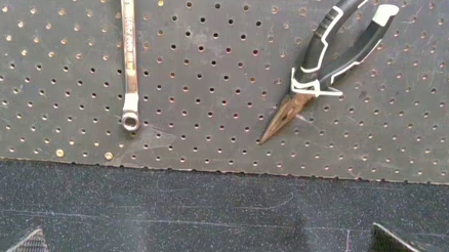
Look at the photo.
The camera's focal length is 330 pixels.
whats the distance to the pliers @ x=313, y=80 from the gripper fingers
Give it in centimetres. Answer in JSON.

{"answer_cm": 24.2}

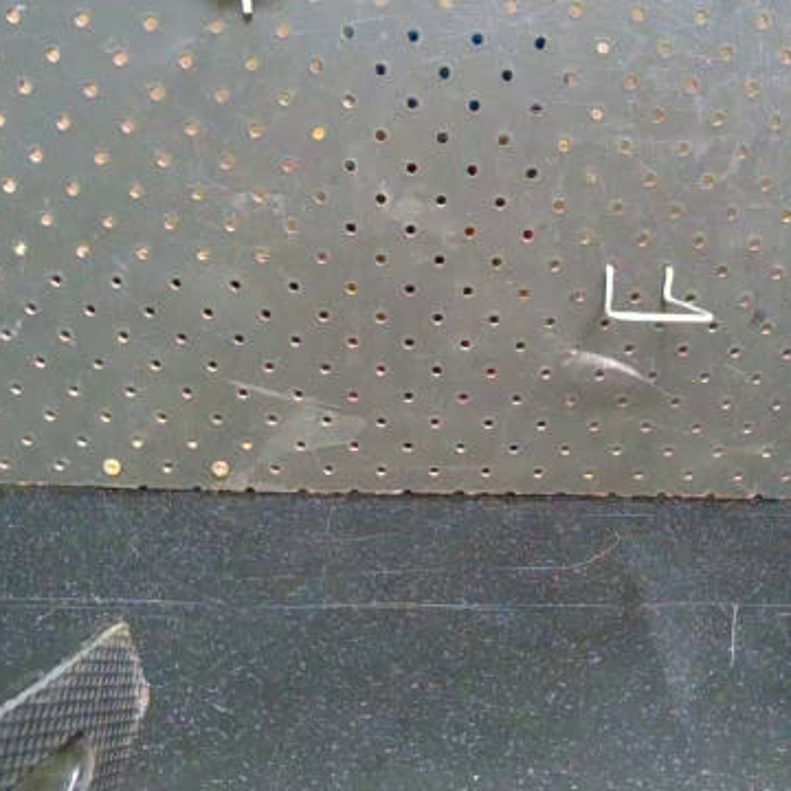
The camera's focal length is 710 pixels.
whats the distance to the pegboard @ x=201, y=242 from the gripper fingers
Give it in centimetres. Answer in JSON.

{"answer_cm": 26.2}

